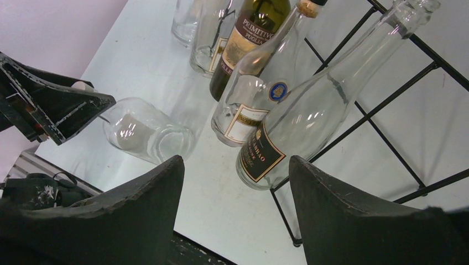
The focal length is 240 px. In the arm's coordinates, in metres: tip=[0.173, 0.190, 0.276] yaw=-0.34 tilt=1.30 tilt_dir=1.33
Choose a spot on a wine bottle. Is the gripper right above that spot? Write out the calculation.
Wine bottle: pixel (298, 126)
Going straight down, the gripper lands at: (294, 204)
Gap right in the picture ≈ 0.033 m
Gap up in the picture ≈ 0.072 m
Picture right, in the arm's axes = (cos(yaw), sin(yaw)) = (cos(-0.34), sin(-0.34)) = (0.943, -0.333)
Picture up, in the arm's axes = (-sin(yaw), cos(yaw)) = (0.333, 0.943)
Move = gap right · picture right + gap up · picture up = 0.033 · (0.943, -0.333) + 0.072 · (0.333, 0.943) = (0.055, 0.057) m
New position = tip + move = (0.173, 0.190) + (0.055, 0.057) = (0.228, 0.247) m
Length of the move = √(0.055² + 0.057²) = 0.079 m
Lined up (within 0.02 m)? 0.079 ≥ 0.02, so no
